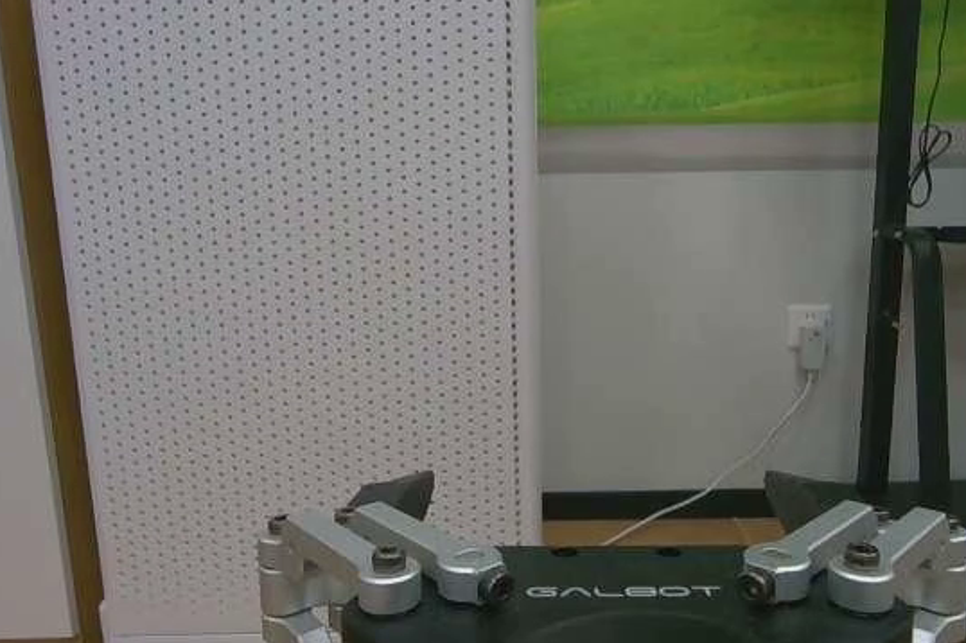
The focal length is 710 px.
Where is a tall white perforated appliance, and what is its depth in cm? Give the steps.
Position in the image: (288, 65)
Edge pixels: (66, 274), (533, 267)
Size in pixels = √((533 − 66)² + (274 − 267)²) = 467 px
Physical size ≈ 55.7 cm
Depth = focal length × physical size ÷ size in pixels = 710 × 55.7 ÷ 467 = 84.7 cm
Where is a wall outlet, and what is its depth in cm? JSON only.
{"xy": [803, 313], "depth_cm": 138.0}
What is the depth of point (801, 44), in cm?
130.2
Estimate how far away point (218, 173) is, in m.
0.817
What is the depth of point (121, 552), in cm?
89.3
